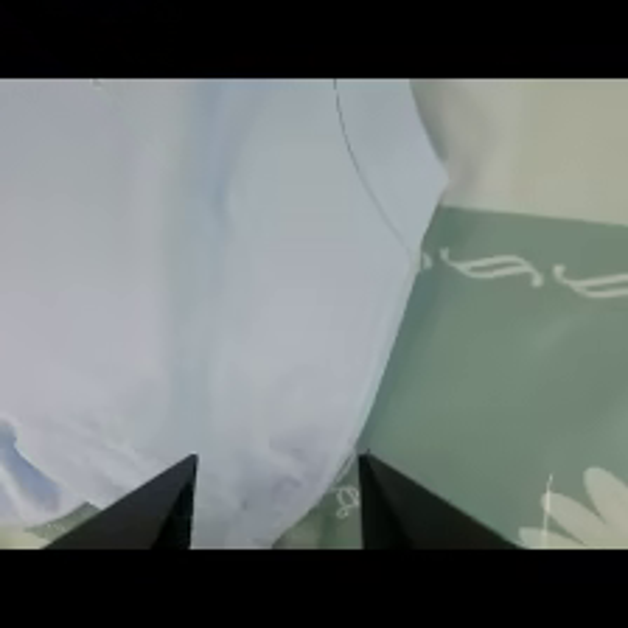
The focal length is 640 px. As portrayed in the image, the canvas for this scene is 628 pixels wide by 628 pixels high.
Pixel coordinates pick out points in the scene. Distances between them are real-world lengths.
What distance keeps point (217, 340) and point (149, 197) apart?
2.80 inches

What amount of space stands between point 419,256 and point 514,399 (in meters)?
0.066

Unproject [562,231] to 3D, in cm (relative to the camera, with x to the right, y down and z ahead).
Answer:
(9.4, -3.8, 21.0)

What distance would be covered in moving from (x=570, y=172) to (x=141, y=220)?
0.571 ft

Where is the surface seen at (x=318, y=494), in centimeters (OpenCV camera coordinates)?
(2.2, 7.1, 31.3)

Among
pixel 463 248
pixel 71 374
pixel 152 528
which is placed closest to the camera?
pixel 152 528

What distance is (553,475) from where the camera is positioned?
25.2 cm

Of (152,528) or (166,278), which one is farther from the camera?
(166,278)

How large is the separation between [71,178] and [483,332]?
0.192 metres

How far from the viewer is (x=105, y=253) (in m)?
0.307

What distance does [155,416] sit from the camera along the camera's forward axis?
0.343 meters

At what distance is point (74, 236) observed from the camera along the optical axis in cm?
31.0

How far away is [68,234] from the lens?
310 mm

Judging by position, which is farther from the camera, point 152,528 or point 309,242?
point 309,242

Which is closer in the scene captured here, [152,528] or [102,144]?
[152,528]

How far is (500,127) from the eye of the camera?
20.4 centimetres

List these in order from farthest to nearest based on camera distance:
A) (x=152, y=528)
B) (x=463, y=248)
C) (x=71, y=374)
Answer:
(x=71, y=374)
(x=463, y=248)
(x=152, y=528)

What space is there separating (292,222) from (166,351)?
0.341 feet

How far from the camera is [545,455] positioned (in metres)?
0.250

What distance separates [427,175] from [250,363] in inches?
4.71

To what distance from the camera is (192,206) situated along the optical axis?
27.1 centimetres

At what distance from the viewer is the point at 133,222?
289 millimetres

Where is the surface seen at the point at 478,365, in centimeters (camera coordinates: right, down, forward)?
(7.8, 0.6, 24.5)
